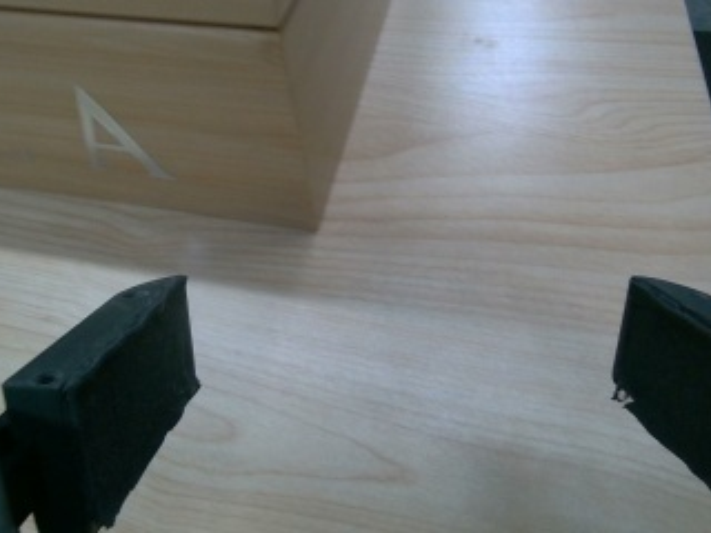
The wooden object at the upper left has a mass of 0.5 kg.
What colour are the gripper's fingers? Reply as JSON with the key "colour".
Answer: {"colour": "black"}
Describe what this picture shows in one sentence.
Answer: A robot gripper's two dark fingers are open above a light wood-grain surface, with part of a wooden box-like object marked with a letter A at the upper left.
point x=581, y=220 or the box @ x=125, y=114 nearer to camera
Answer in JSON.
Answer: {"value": "box @ x=125, y=114"}
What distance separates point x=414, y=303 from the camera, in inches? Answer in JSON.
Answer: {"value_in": 6.1}
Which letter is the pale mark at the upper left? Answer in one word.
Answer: A
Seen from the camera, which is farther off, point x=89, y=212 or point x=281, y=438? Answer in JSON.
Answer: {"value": "point x=89, y=212"}
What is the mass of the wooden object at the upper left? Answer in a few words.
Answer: 0.5 kg
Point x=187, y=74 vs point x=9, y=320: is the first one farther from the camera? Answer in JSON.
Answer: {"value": false}
